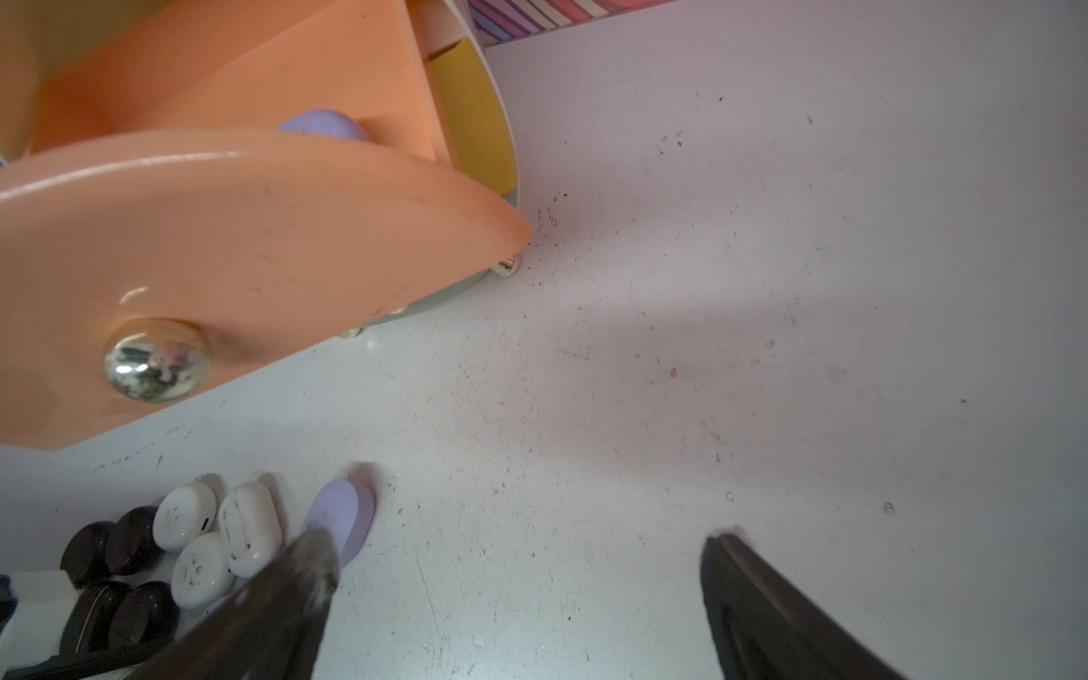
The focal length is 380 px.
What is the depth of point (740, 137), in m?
0.320
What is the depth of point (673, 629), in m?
0.215
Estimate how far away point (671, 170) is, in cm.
32.7
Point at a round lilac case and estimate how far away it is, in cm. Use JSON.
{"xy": [341, 511], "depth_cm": 27.0}
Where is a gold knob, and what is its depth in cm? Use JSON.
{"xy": [156, 364], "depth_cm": 10.2}
